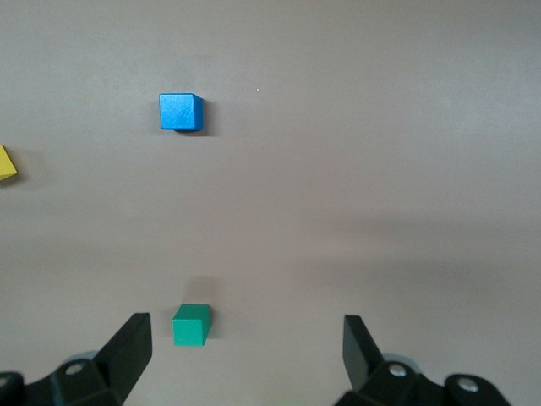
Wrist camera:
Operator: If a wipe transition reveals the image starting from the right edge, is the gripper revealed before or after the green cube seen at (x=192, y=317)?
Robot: before
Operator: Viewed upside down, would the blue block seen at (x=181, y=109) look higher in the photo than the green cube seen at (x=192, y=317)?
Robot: no
